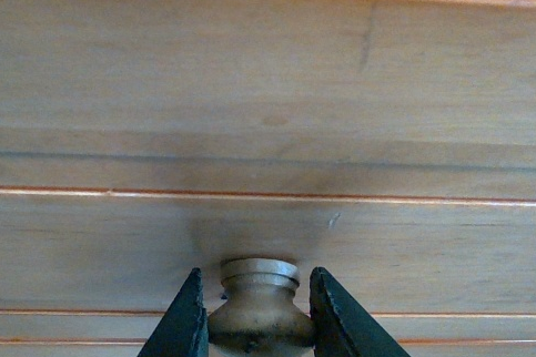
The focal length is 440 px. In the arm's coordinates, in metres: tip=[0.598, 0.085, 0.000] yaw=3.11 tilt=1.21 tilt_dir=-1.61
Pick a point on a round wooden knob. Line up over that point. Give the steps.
Round wooden knob: at (261, 319)
Where the gripper would land: (246, 280)
Offset right in the picture ≈ 0.002 m
Offset up in the picture ≈ -0.012 m
Picture right, in the arm's axes = (cos(yaw), sin(yaw)) = (cos(3.11), sin(3.11)) = (-1.000, 0.032)
Picture up, in the arm's axes = (-sin(yaw), cos(yaw)) = (-0.032, -1.000)
Move = offset right × picture right + offset up × picture up = 0.002 × (-1.000, 0.032) + (-0.012) × (-0.032, -1.000) = (-0.002, 0.012) m
New position = tip + move = (0.598, 0.085) + (-0.002, 0.012) = (0.596, 0.097) m
Length of the move = √((-0.002)² + 0.012²) = 0.012 m
Already lined up (within 0.02 m)? 0.012 < 0.02, so yes
